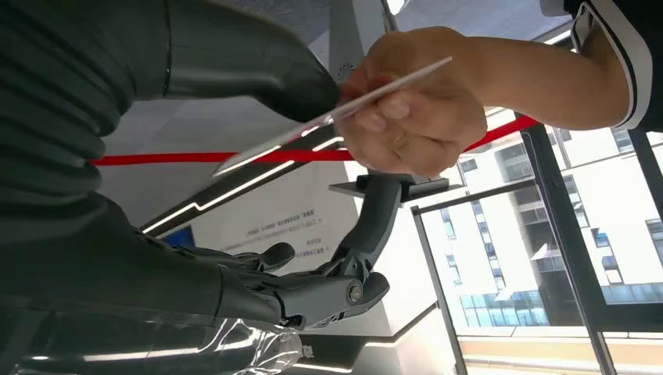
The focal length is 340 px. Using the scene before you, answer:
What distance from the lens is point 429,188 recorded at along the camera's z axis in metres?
1.198

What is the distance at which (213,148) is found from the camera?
11.200ft
